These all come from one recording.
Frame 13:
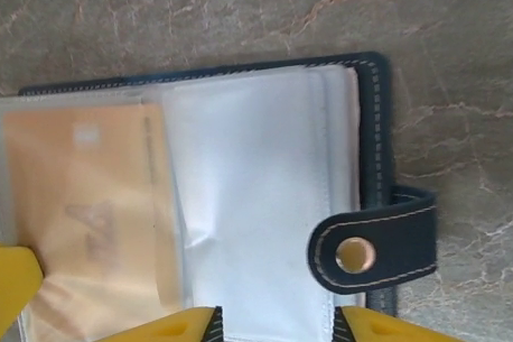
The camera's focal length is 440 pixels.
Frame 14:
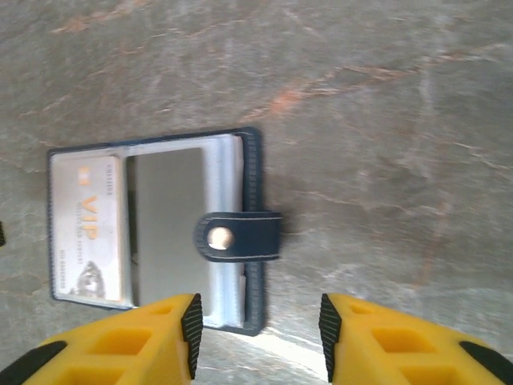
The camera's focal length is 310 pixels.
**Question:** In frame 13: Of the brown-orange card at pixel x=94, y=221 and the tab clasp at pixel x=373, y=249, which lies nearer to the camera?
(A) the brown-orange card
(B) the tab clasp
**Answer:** (B)

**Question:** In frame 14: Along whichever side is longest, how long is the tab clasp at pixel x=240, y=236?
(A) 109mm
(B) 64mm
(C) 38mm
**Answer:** (C)

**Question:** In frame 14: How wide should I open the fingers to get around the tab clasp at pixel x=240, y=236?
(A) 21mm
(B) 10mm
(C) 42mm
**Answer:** (A)

